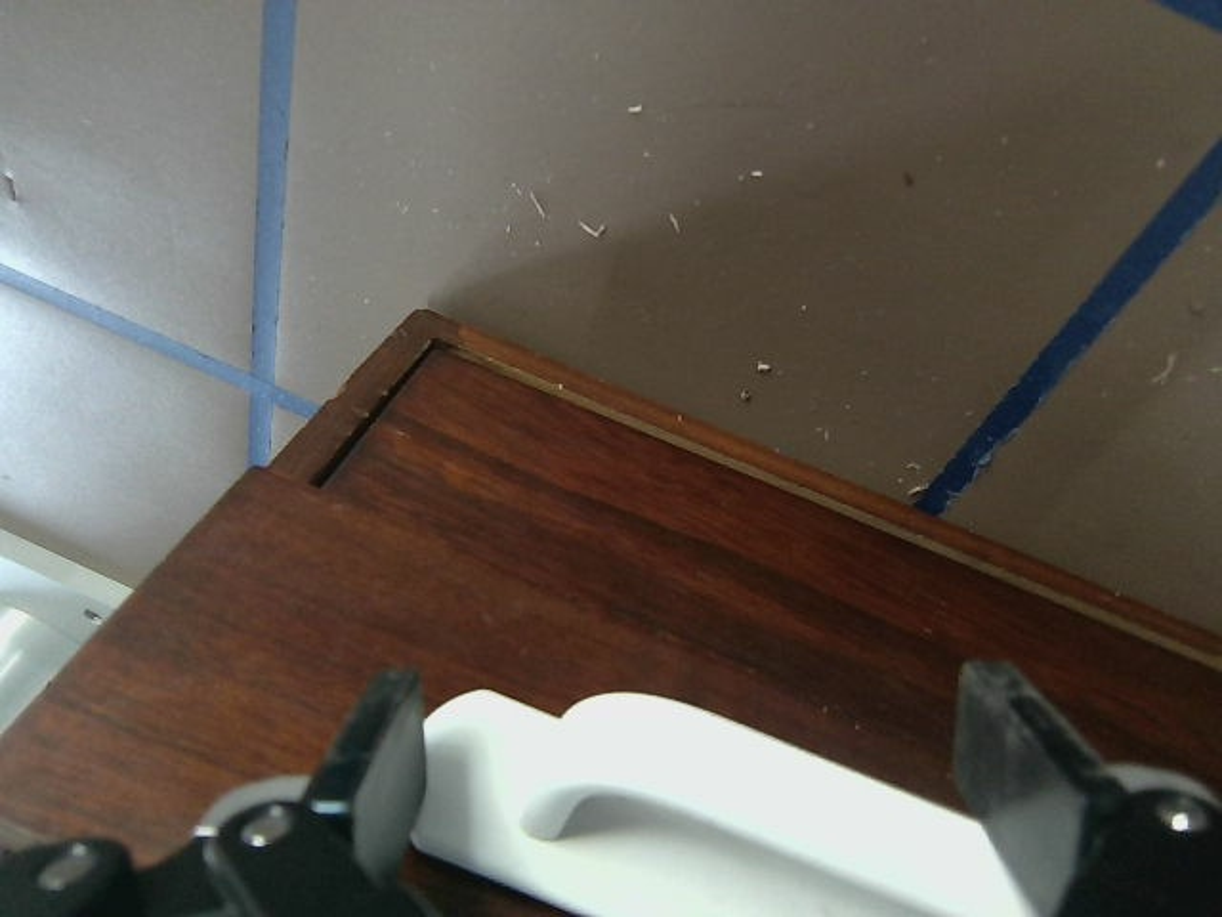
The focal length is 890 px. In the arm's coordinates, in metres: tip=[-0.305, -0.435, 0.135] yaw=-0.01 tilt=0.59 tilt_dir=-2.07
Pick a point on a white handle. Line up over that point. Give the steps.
White handle: at (743, 772)
Where the gripper would land: (690, 672)
Gap right in the picture: about 0.013 m
Gap up in the picture: about -0.001 m
Picture right, in the arm's axes = (cos(yaw), sin(yaw)) = (cos(-0.01), sin(-0.01)) = (1.000, -0.010)
Picture up, in the arm's axes = (-sin(yaw), cos(yaw)) = (0.010, 1.000)
Move = gap right * picture right + gap up * picture up = 0.013 * (1.000, -0.010) + (-0.001) * (0.010, 1.000) = (0.013, -0.001) m
Target = tip + move = (-0.305, -0.435) + (0.013, -0.001) = (-0.292, -0.436) m
Length of the move = sqrt(0.013^2 + (-0.001)^2) = 0.013 m
Already lined up (within 0.02 m)? 0.013 < 0.02, so yes
